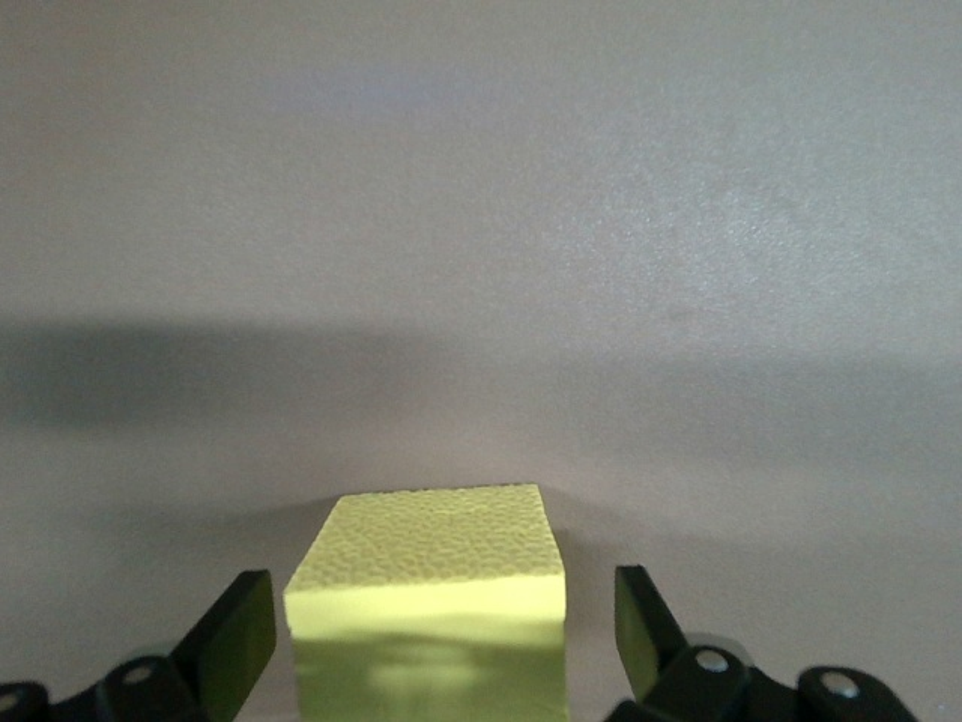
(1) What's the straight-line gap from fingertip to the yellow block at (429, 602)? I need it in mm.
Solution: 45
